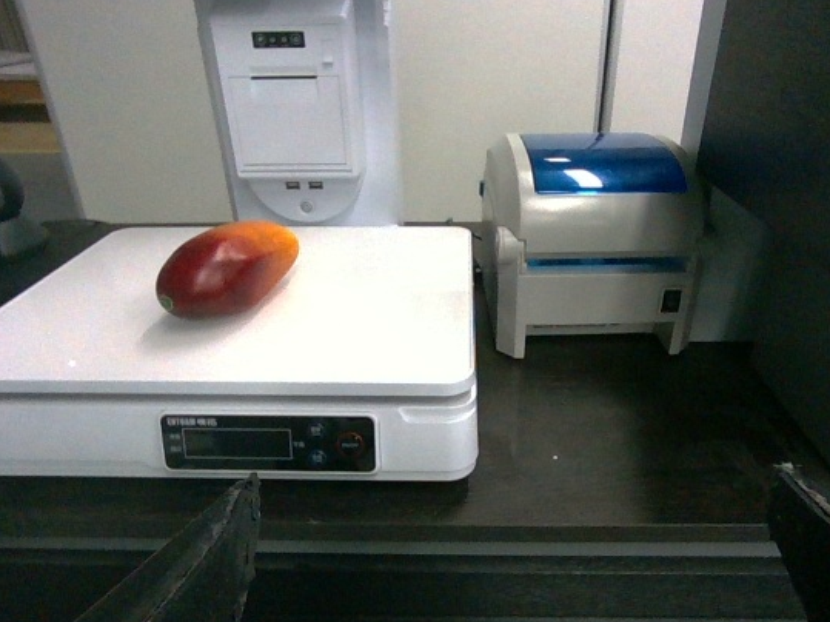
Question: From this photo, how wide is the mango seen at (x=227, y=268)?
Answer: About 6.3 centimetres across.

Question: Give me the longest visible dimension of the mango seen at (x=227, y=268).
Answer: That's around 10.5 centimetres.

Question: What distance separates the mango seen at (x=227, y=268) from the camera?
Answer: 41.5 centimetres from the camera.

